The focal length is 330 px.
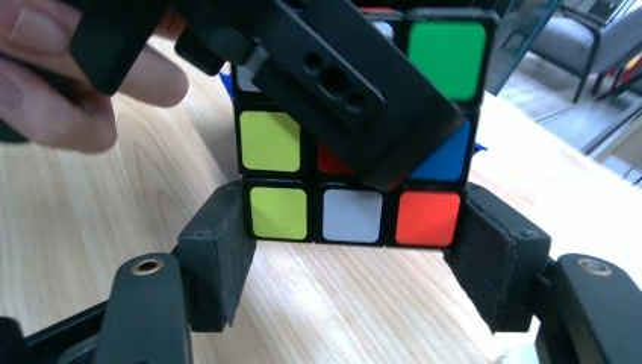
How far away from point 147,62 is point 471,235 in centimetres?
11.4

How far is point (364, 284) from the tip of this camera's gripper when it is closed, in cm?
10.5

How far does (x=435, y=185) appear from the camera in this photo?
0.079 m

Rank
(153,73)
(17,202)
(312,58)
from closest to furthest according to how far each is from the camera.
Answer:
(312,58) < (153,73) < (17,202)

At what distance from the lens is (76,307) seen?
15.2 centimetres

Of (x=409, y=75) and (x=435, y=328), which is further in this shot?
(x=435, y=328)

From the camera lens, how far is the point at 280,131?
76 mm

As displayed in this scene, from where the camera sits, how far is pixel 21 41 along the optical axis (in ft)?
0.272

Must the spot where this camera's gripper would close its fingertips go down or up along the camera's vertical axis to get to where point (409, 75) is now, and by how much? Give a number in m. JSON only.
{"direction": "up", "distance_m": 0.026}

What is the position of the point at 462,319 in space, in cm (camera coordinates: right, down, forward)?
(8.7, 8.4, 20.0)

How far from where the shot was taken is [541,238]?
0.216 feet

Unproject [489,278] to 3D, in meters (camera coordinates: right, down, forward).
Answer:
(0.039, 0.022, 0.074)

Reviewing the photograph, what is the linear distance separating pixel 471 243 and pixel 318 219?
0.038m

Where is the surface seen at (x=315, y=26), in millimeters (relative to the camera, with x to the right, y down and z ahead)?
(-1, -28, 59)

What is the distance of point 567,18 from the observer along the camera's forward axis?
102.40 inches

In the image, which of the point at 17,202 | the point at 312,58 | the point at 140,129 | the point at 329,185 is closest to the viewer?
the point at 312,58

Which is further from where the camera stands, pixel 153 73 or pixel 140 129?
pixel 140 129

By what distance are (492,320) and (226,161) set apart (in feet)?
0.683

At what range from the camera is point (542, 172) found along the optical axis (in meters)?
0.356

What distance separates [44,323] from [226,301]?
5.06 inches

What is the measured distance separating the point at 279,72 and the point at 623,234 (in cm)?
39.2

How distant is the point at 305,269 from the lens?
0.197 metres

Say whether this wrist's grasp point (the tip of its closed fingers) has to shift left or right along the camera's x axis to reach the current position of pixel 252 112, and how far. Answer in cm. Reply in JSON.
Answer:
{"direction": "left", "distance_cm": 2.4}

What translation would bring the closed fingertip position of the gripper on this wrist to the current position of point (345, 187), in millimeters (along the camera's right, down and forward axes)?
(-2, -5, -22)

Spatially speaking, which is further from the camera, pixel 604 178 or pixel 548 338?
pixel 604 178

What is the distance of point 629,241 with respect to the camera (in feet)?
0.995

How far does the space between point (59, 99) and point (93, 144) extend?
2.0cm
